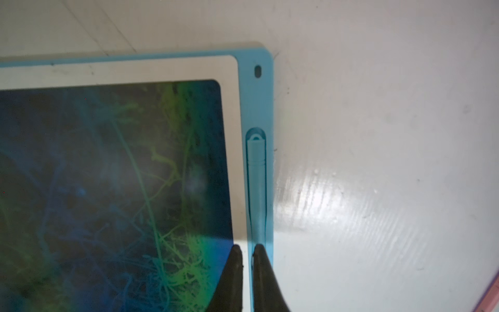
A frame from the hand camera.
Only counting the approach direction, the blue stylus seen at (256, 183) is forward of the fingertip plane by 0.014 m.
Distance from the claw tips to the blue-framed writing tablet seen at (229, 121) is estimated at 0.067 m.
To face the blue stylus seen at (256, 183) head-on, the hand should translate 0.004 m right and 0.033 m up.
